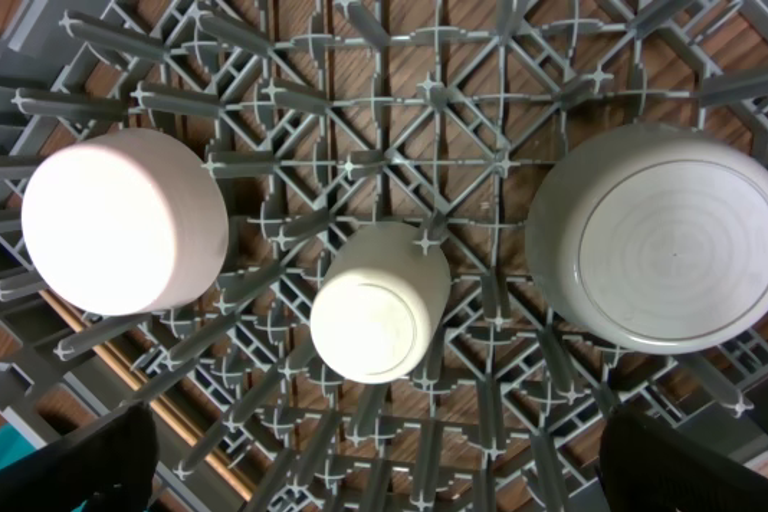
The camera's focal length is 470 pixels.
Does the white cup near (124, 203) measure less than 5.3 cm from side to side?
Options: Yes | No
No
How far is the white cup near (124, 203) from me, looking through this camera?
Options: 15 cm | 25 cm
25 cm
